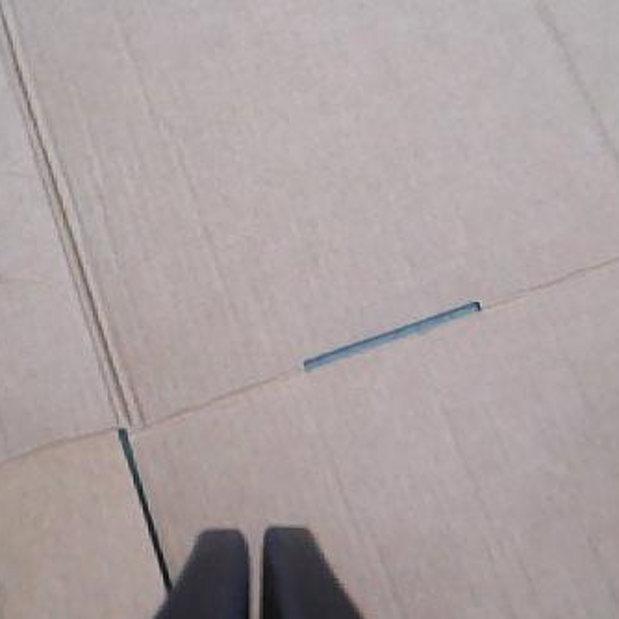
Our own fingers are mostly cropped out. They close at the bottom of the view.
**How far ahead along the tool axis is the box near (315, 178) from the TCP in cm? Return JSON.**
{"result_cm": 17.9}

**Left or right of the gripper: the box near (315, 178)? Return JSON.**
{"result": "right"}

